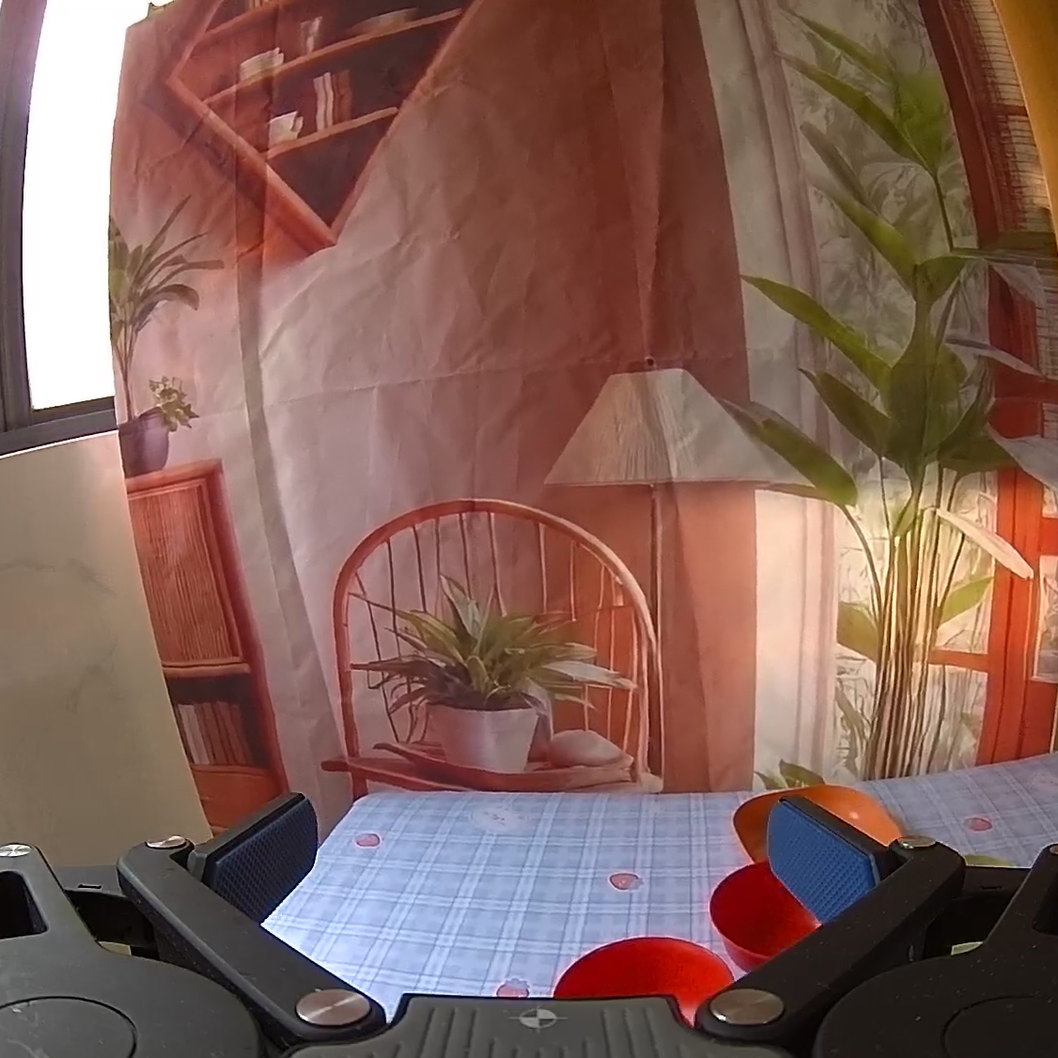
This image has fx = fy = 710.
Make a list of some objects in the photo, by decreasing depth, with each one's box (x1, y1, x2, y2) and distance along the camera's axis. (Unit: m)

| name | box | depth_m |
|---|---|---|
| orange bowl | [733, 785, 903, 862] | 0.613 |
| red bowl | [709, 861, 818, 973] | 0.505 |
| red bowl | [553, 937, 733, 1024] | 0.434 |

